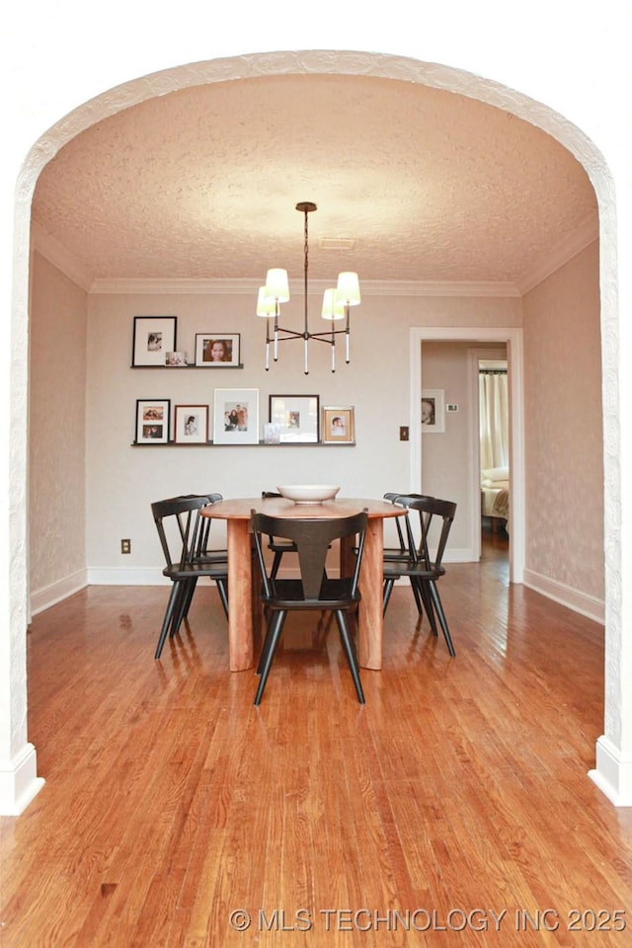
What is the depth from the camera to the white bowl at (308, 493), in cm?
326.8
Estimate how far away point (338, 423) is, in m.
5.07
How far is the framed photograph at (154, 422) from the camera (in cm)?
503.5
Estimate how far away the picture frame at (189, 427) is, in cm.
505.1
